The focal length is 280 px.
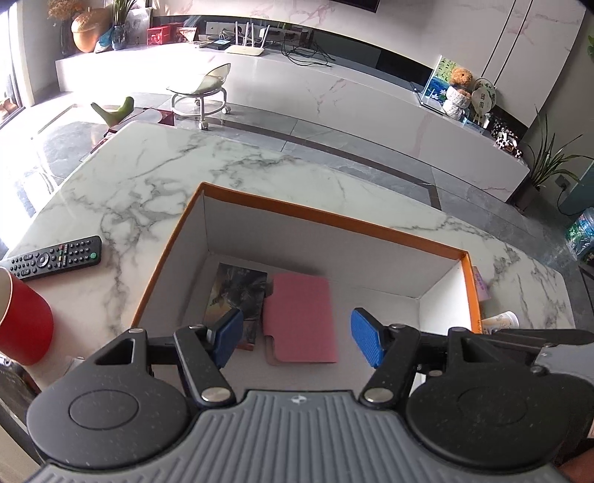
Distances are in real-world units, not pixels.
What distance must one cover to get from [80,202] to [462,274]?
53.8cm

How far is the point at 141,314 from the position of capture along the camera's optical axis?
6.58 inches

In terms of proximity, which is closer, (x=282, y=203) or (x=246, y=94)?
(x=282, y=203)

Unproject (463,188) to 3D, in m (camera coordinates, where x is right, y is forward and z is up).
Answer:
(0.941, 1.353, 0.341)

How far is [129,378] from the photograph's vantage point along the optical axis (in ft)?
0.193

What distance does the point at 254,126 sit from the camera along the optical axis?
126.4 cm

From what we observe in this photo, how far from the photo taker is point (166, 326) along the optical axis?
225mm

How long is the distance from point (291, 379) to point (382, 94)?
1.334m

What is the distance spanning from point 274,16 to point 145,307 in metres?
1.625

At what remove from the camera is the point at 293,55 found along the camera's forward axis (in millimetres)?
1249

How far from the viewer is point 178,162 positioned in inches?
16.67

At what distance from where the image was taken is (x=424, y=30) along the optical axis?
100.1cm

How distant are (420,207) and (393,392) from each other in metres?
0.480

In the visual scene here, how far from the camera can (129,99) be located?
65.6 cm

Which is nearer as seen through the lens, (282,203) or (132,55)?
(282,203)

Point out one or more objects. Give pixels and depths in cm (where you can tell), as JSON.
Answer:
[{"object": "dark picture-covered book", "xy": [237, 294], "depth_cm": 28.2}, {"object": "black remote control", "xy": [52, 258]}, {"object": "white box", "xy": [297, 245], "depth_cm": 29.3}, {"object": "red cup", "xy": [22, 323]}, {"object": "pink wallet", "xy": [300, 320], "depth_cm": 28.6}, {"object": "counter", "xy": [156, 193], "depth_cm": 37.4}]

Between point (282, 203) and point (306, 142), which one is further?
point (306, 142)

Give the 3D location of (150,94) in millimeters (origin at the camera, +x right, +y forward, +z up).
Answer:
(-904, 1323, 941)
